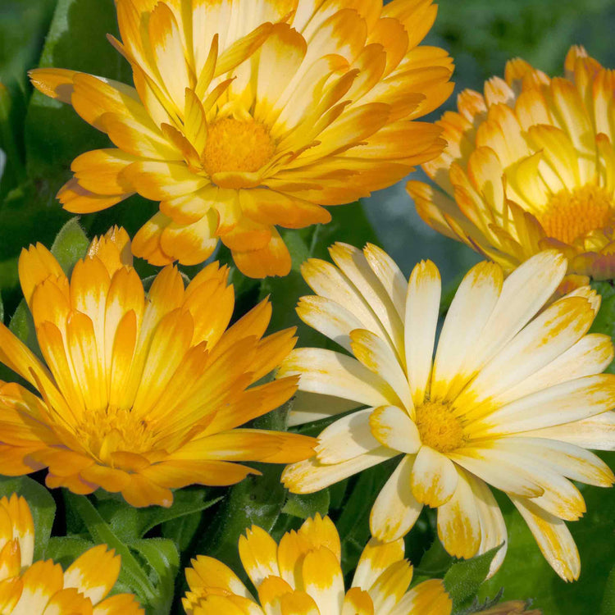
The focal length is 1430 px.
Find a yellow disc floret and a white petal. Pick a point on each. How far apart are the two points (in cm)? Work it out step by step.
Yellow disc floret: pixel (237, 146), depth ≈ 25.0 cm
White petal: pixel (421, 326), depth ≈ 23.3 cm
Difference in the image plane ≈ 4.4 cm
Depth difference = 25.0 − 23.3 = 1.7 cm
Straight-line distance = √(difference in the image plane² + depth difference²) = √(4.4² + 1.7²) = 4.7 cm
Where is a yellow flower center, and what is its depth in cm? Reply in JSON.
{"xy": [114, 433], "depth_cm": 20.8}
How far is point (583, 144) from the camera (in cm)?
29.3
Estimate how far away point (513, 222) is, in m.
0.278
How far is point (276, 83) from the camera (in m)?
0.253
